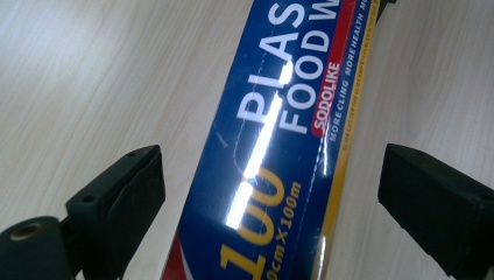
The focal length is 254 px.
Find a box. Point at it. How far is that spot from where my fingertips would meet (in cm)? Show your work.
Where the fingertips would meet: at (268, 156), depth ≈ 11.4 cm
Box: at (274, 146), depth ≈ 8.5 cm
Ahead = object depth - fingertip depth = 8.5 - 11.4 = -2.9 cm
Right of the fingertips ≈ 0.0 cm
Down from the fingertips ≈ -0.5 cm
Total distance = √(ahead² + right² + down²) = √((-2.9)² + 0.0² + (-0.5)²) = 2.9 cm
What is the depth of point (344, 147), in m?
0.085
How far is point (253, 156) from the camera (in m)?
0.086
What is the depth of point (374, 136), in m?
0.220
